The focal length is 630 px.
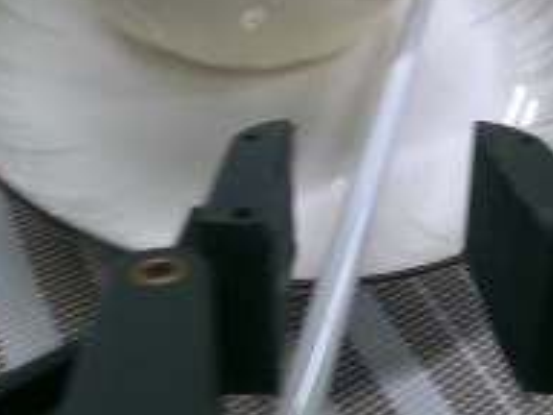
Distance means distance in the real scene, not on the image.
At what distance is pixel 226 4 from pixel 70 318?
0.255 ft

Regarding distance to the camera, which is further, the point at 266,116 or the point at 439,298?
the point at 266,116

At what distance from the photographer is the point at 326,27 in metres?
0.150

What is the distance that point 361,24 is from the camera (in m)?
0.159

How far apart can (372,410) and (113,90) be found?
0.354ft

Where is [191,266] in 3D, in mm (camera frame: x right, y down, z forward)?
(-10, 7, 76)

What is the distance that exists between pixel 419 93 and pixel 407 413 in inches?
3.73

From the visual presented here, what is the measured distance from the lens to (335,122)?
177mm

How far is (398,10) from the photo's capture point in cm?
20.4

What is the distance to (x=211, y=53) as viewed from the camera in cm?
15.8

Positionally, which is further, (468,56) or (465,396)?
(468,56)

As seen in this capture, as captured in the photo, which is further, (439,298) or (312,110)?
(312,110)

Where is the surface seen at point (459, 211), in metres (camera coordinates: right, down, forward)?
(0.046, 0.001, 0.154)

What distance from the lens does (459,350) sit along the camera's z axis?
0.479ft

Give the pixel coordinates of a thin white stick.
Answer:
(367, 200)

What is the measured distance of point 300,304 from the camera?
0.151 metres

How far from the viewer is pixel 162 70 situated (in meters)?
0.182

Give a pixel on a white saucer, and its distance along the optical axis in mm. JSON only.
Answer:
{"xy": [64, 125], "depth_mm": 166}
